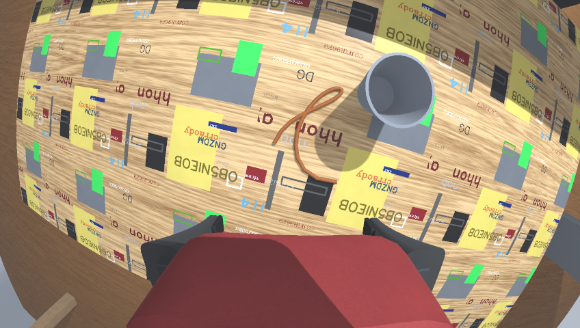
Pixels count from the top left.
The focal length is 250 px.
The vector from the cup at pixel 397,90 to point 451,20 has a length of 15.4 centimeters.
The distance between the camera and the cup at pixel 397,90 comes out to 27.6 centimeters.
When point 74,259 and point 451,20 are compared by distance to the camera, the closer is point 451,20.
